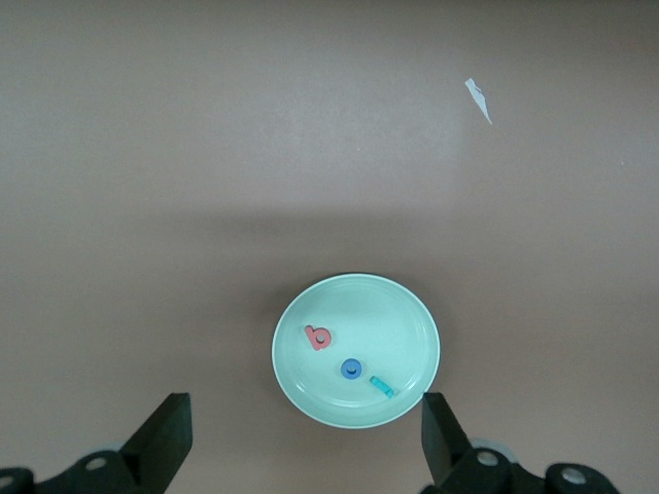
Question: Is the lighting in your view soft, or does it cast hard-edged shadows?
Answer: The lighting is soft, with blurry shadows.

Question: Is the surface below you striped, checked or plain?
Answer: The surface is plain, without stripes or checks.

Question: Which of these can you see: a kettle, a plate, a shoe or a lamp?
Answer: Plate

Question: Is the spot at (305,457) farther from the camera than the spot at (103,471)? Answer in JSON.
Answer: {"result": true}

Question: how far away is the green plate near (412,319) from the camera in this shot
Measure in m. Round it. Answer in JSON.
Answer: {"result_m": 0.48}

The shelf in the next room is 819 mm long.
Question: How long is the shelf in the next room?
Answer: The shelf in the next room is 819 mm long.

